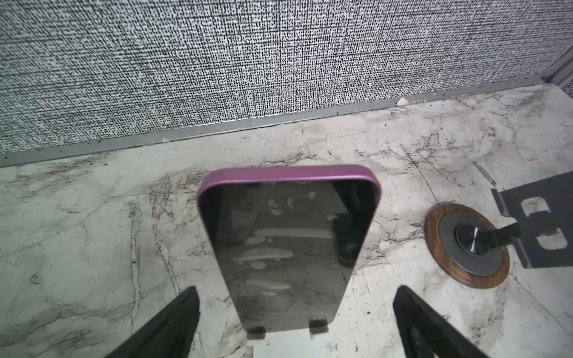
(1) Splitting the photo into two halves along a vertical line through the gripper, is the wooden disc found in the right or left part?
Solution: right
(2) If the photo were rotated 180 degrees, which side would the wooden disc end up on, left or right?
Solution: left
